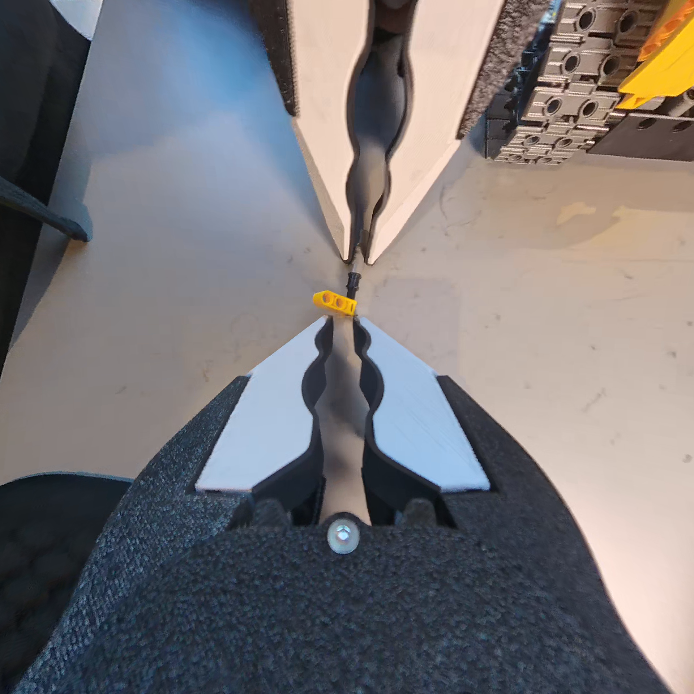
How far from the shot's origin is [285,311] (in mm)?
157

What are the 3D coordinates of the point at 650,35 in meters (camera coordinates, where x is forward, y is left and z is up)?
(0.114, -0.119, 0.122)

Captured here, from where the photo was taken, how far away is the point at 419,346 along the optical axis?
15.6 cm

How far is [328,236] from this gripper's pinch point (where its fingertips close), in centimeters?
4.9

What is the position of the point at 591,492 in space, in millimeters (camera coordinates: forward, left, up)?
(150, -126, -75)

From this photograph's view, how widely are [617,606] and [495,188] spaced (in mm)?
226

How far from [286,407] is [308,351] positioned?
0.028 m

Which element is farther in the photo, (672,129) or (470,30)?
(672,129)

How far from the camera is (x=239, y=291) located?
0.517ft

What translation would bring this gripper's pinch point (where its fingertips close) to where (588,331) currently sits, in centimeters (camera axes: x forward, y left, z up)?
(0.5, -13.1, -0.6)

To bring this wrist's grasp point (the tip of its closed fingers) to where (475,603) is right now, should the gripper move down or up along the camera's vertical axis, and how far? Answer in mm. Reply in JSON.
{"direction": "down", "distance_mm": 53}

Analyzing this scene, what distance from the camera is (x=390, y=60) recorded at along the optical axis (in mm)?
170

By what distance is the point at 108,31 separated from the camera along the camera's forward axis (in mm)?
169

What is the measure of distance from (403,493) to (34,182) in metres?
0.230

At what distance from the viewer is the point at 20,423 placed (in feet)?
0.489

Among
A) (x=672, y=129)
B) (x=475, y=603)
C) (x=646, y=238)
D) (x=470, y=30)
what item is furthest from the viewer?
(x=646, y=238)

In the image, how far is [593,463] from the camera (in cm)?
15.2

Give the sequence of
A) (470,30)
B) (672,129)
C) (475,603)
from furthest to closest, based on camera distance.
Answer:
(672,129)
(470,30)
(475,603)

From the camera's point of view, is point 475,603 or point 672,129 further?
point 672,129

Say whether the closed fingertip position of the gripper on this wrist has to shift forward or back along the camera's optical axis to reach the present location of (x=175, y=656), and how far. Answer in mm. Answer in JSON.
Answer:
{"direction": "back", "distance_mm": 114}

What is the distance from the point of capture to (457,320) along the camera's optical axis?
0.158m

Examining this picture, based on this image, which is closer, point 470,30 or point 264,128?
point 470,30

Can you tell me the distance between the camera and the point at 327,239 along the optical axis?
16.1cm

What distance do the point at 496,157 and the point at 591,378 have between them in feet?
0.422

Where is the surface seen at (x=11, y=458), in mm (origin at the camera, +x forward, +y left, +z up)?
(147, 170, -56)

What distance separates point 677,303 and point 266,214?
23.1 cm

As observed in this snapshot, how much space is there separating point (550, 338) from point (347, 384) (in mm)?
113
